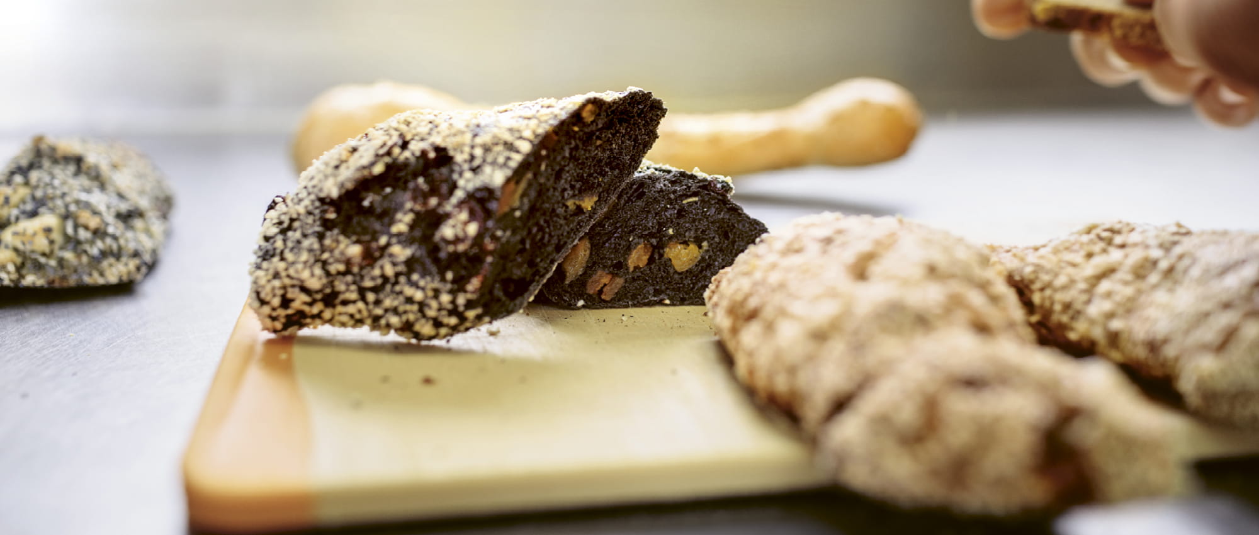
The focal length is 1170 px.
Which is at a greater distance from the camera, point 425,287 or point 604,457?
point 425,287
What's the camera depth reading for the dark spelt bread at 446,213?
30 centimetres
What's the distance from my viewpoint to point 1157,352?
27 centimetres
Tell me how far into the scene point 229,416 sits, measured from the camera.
27 centimetres
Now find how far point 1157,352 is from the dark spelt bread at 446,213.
17 centimetres
